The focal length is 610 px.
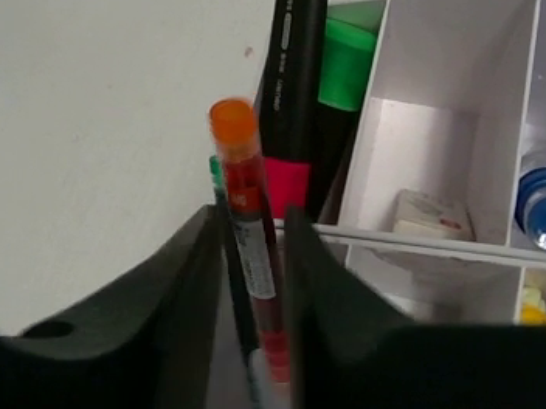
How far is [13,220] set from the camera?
32.3 centimetres

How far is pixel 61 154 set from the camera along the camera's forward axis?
330 mm

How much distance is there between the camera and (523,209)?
18.0 cm

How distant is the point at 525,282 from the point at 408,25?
0.113m

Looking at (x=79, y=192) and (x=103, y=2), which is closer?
(x=79, y=192)

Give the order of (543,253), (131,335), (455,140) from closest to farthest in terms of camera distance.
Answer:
(131,335)
(543,253)
(455,140)

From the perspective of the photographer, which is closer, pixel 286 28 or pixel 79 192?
pixel 286 28

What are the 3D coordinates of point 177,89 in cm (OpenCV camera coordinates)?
(-5.2, -6.4, 33.0)

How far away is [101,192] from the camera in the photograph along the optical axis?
0.320m

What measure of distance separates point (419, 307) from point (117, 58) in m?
0.212

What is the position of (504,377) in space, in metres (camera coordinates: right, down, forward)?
(0.012, 0.009, 0.033)

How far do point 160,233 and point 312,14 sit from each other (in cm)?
13.8

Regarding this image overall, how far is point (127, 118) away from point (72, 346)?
0.275 metres

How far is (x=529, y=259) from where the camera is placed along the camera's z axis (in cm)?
16.9

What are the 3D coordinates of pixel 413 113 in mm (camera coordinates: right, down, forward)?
(71, -46, 304)

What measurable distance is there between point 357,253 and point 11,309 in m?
0.193

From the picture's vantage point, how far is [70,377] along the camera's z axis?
58 mm

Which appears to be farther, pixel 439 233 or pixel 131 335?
pixel 439 233

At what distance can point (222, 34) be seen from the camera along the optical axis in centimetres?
33.5

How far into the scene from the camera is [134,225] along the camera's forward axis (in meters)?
0.313

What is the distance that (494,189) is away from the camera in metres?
0.210

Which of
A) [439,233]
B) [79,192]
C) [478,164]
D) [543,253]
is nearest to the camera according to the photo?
[543,253]

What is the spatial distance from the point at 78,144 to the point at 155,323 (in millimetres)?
259
